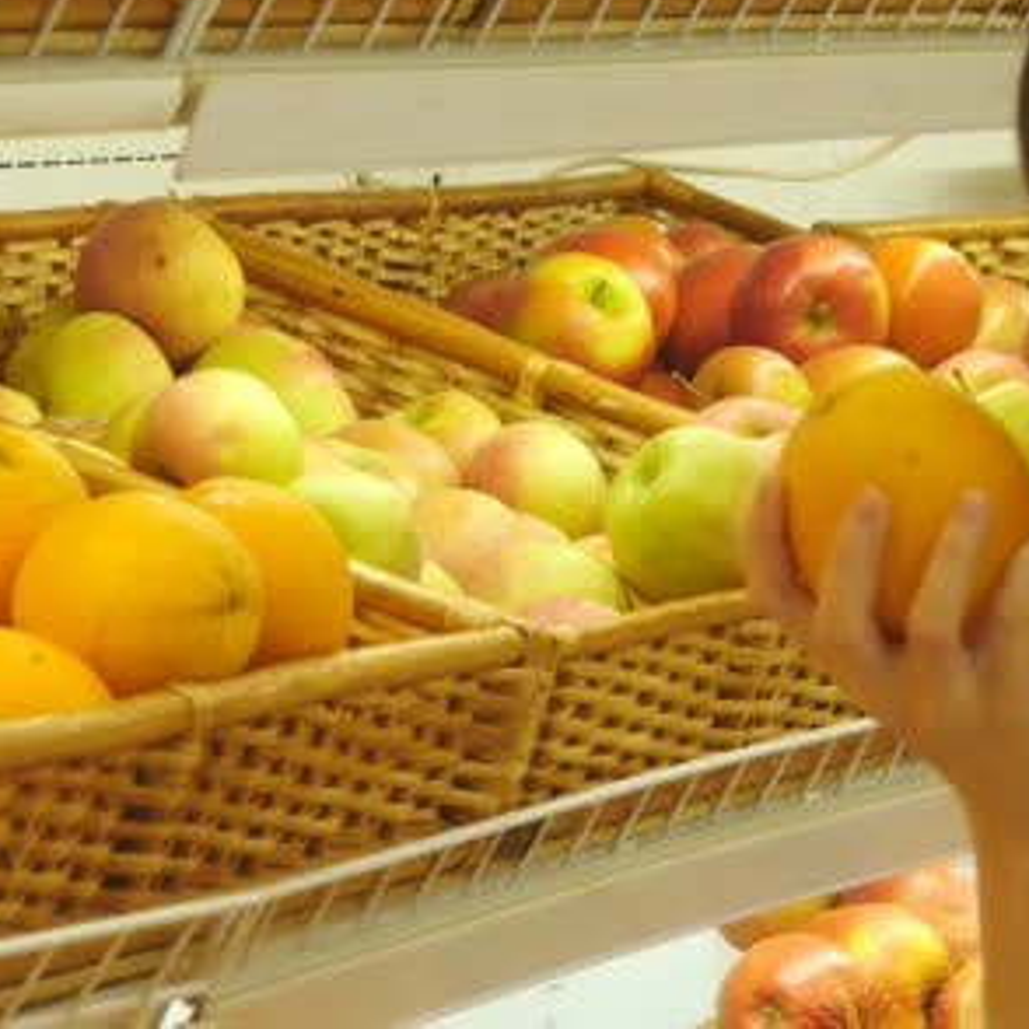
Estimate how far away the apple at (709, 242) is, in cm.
261.5
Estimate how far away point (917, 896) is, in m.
2.48
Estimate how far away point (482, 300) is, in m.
2.40
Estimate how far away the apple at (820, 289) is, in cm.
242.2
